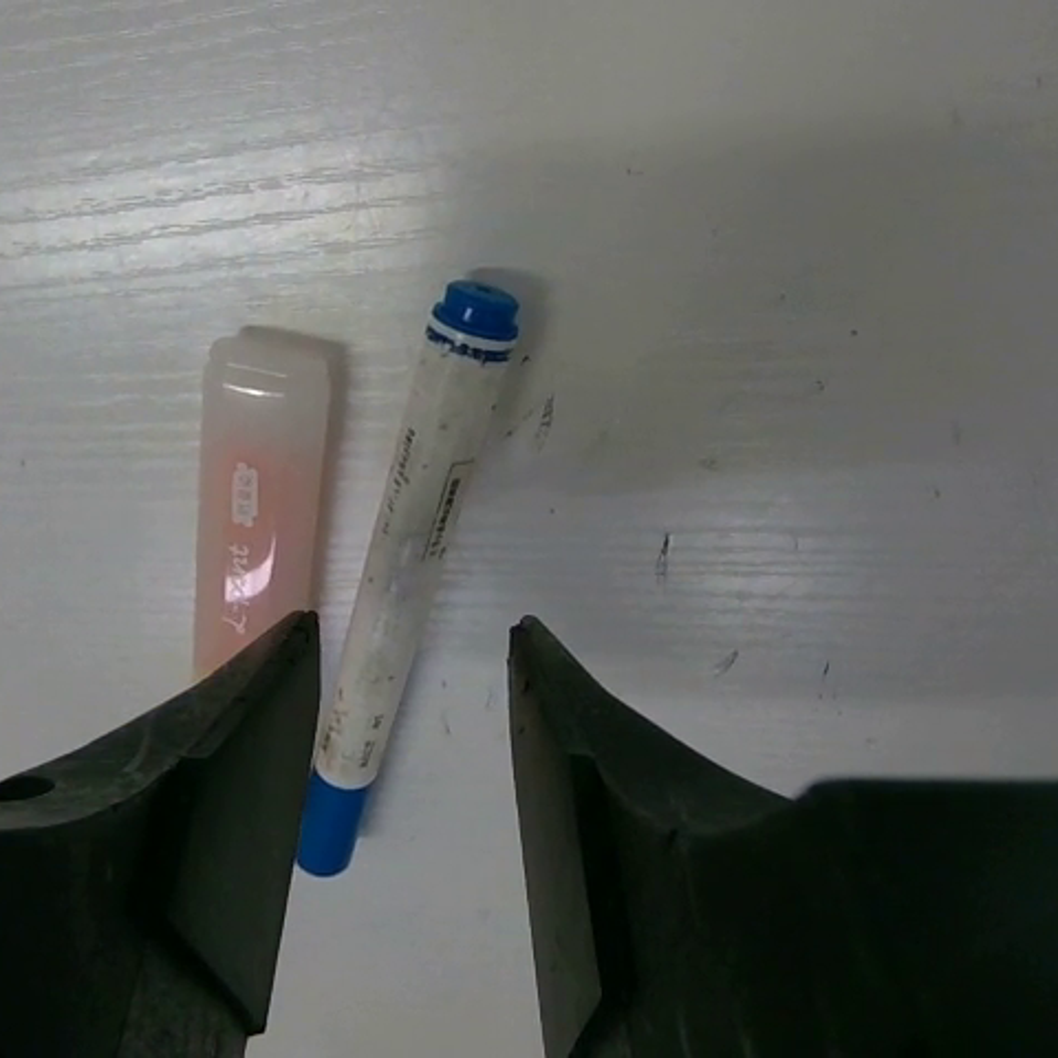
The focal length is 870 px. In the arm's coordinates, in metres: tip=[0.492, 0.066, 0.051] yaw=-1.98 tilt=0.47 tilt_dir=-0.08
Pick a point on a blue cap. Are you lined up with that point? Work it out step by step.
Blue cap: pixel (481, 309)
Spot straight below the gripper: (432, 575)
Error right in the picture: about 0.009 m
Error up in the picture: about 0.053 m
Picture right, in the arm's axes = (cos(yaw), sin(yaw)) = (cos(-1.98), sin(-1.98)) = (-0.398, -0.917)
Picture up, in the arm's axes = (-sin(yaw), cos(yaw)) = (0.917, -0.398)
Move = error right * picture right + error up * picture up = 0.009 * (-0.398, -0.917) + 0.053 * (0.917, -0.398) = (0.045, -0.029) m
New position = tip + move = (0.492, 0.066) + (0.045, -0.029) = (0.537, 0.037) m
Distance to move = sqrt(0.045^2 + (-0.029)^2) = 0.054 m
Lined up (within 0.02 m)? 0.054 >= 0.02, so no
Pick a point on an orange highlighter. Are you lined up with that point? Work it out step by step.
Orange highlighter: pixel (265, 397)
Spot straight below the gripper: (432, 575)
Error right in the picture: about -0.032 m
Error up in the picture: about 0.034 m
Picture right, in the arm's axes = (cos(yaw), sin(yaw)) = (cos(-1.98), sin(-1.98)) = (-0.398, -0.917)
Picture up, in the arm's axes = (-sin(yaw), cos(yaw)) = (0.917, -0.398)
Move = error right * picture right + error up * picture up = -0.032 * (-0.398, -0.917) + 0.034 * (0.917, -0.398) = (0.044, 0.016) m
New position = tip + move = (0.492, 0.066) + (0.044, 0.016) = (0.536, 0.082) m
Distance to move = sqrt(0.044^2 + 0.016^2) = 0.047 m
Lined up (within 0.02 m)? 0.047 >= 0.02, so no
